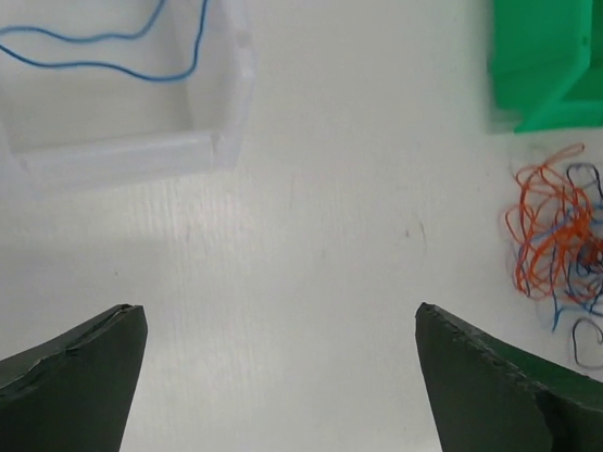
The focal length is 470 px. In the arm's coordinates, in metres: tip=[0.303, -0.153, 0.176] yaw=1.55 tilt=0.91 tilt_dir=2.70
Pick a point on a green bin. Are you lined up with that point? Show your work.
Green bin: pixel (582, 59)
Where the gripper would land, going straight down: (164, 271)
Offset right in the picture ~ 0.272 m
Offset up in the picture ~ 0.146 m
Picture right, in the arm's axes = (cos(yaw), sin(yaw)) = (cos(1.55), sin(1.55)) = (0.021, 1.000)
Picture up, in the arm's axes = (-sin(yaw), cos(yaw)) = (-1.000, 0.021)
Move = offset right * picture right + offset up * picture up = 0.272 * (0.021, 1.000) + 0.146 * (-1.000, 0.021) = (-0.140, 0.275) m
New position = tip + move = (0.303, -0.153) + (-0.140, 0.275) = (0.163, 0.122) m
Length of the move = sqrt((-0.140)**2 + 0.275**2) = 0.309 m
Lined up (within 0.02 m)? 0.309 >= 0.02, so no
